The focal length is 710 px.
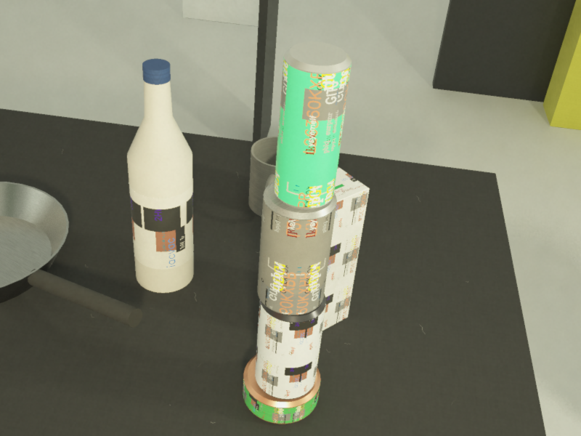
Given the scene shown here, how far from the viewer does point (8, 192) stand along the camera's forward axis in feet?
3.33

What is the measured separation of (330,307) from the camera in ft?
2.86

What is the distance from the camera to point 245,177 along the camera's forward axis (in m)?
1.15

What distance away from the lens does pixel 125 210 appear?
105.8 cm

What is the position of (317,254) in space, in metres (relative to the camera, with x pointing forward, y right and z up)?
(0.642, 0.025, -0.033)

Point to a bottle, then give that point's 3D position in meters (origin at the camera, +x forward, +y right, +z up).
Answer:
[160,189], at (0.826, -0.150, 0.033)

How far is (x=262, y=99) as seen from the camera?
2.68m

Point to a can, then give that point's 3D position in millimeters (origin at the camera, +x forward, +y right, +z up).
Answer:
(293, 254), at (634, 3, -33)

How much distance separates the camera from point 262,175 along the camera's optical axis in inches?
40.46

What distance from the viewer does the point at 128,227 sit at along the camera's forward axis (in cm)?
102.5

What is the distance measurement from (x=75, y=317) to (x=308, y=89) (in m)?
0.49

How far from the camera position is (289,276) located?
25.58 inches

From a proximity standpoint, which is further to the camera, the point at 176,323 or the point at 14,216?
the point at 14,216

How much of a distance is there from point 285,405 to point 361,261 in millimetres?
305

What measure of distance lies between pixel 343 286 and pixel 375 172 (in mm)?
373

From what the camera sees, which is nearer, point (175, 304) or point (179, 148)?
point (179, 148)

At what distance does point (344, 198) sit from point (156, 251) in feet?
0.84

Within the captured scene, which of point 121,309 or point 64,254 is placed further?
point 64,254

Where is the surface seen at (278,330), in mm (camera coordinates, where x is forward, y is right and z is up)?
(693, -12, -109)
